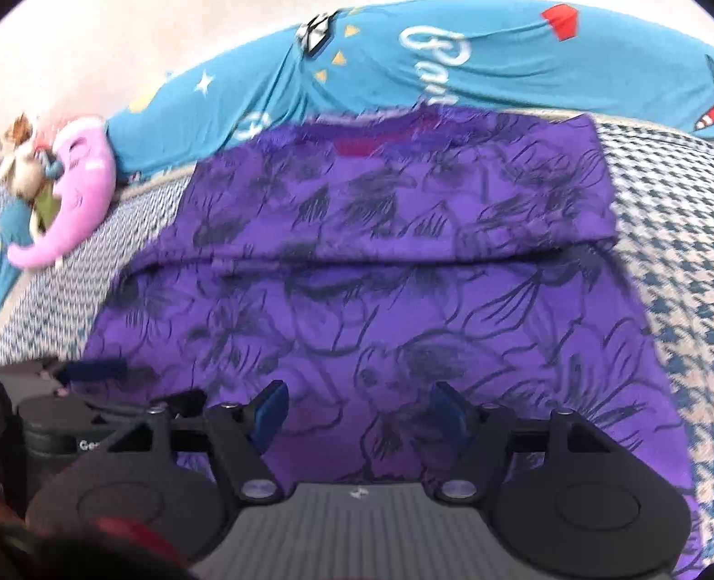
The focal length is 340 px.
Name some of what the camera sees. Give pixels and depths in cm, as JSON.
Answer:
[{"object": "garment", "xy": [553, 190], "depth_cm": 19.4}, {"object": "pink moon-shaped plush", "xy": [77, 188], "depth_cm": 45.0}]

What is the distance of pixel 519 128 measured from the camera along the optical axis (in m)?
0.293

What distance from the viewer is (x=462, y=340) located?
7.27 inches

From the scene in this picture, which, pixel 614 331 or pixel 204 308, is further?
pixel 204 308

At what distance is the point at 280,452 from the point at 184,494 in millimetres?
125

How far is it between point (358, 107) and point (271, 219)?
0.236 metres

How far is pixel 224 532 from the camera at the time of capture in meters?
0.041

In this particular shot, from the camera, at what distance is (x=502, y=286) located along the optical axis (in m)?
0.195

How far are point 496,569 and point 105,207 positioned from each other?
0.709 meters

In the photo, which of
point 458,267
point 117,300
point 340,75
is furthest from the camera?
point 340,75

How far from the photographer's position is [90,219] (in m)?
0.474

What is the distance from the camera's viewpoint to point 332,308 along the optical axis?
225mm

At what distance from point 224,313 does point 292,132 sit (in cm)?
26.2

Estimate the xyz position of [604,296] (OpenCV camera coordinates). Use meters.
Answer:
(0.143, 0.001, 0.159)

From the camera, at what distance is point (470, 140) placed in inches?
12.13

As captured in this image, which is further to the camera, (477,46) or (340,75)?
(340,75)

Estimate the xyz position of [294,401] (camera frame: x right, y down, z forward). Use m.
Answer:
(-0.035, 0.063, 0.184)

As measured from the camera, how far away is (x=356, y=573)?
0.116 ft
